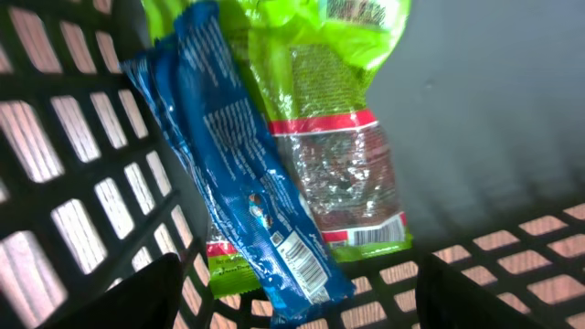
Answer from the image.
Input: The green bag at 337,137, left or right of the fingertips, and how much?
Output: 2.6 cm to the right
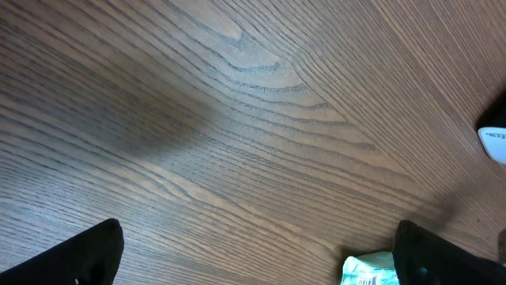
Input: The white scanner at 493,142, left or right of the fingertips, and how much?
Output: 30.6 cm to the right
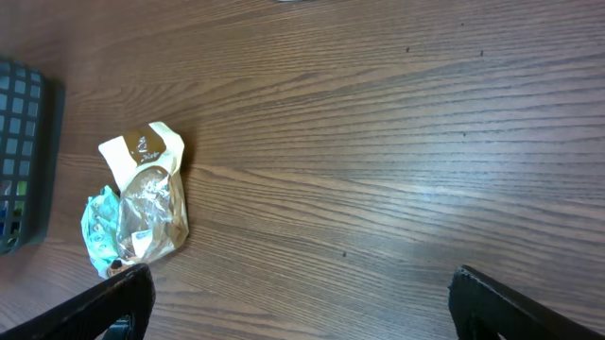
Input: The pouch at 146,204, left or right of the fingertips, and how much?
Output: 19.5 cm to the left
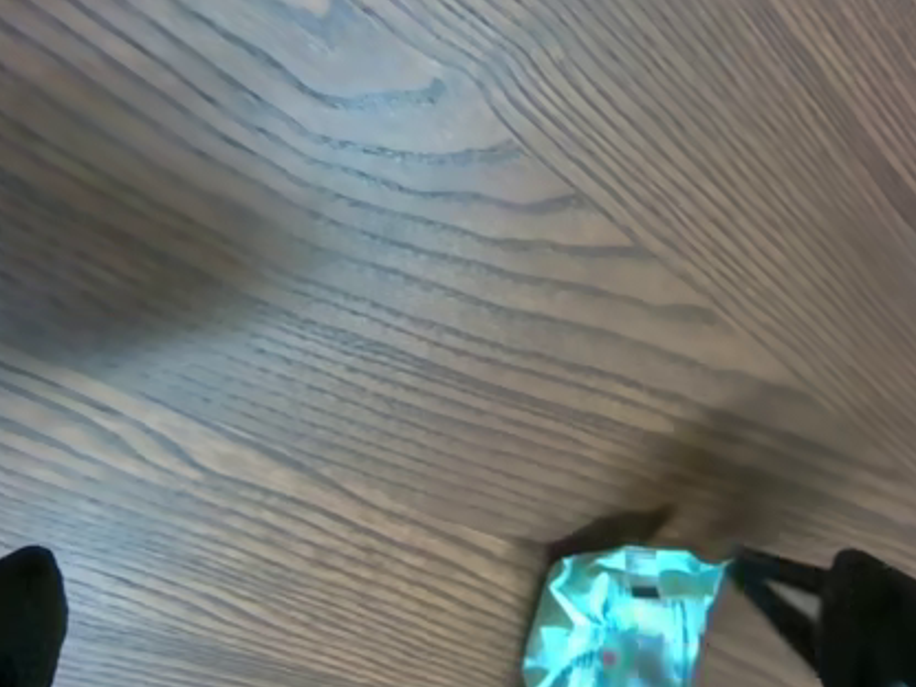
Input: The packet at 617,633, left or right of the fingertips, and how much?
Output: 7.2 cm to the right
